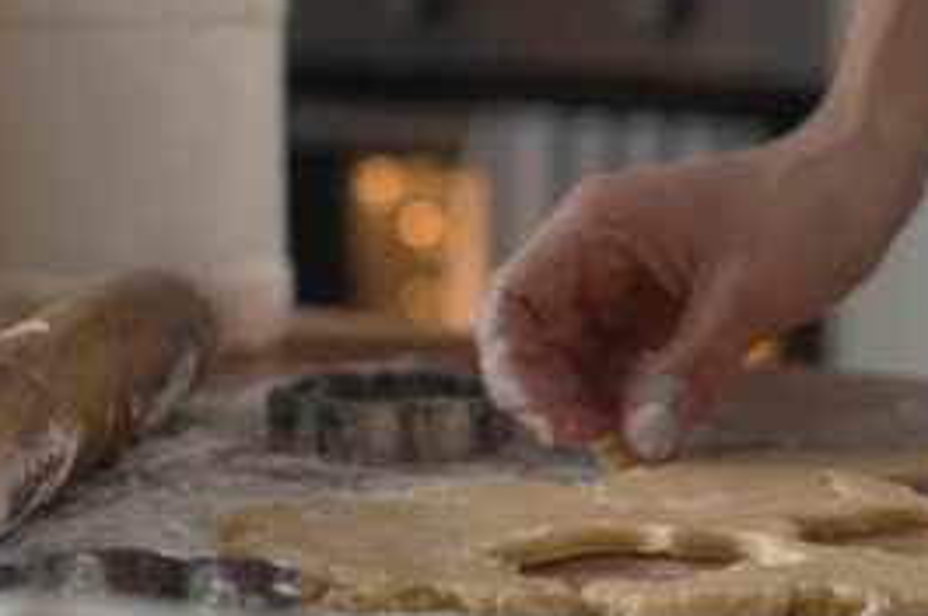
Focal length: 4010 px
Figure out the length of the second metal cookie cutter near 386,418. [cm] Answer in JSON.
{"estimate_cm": 6.6}
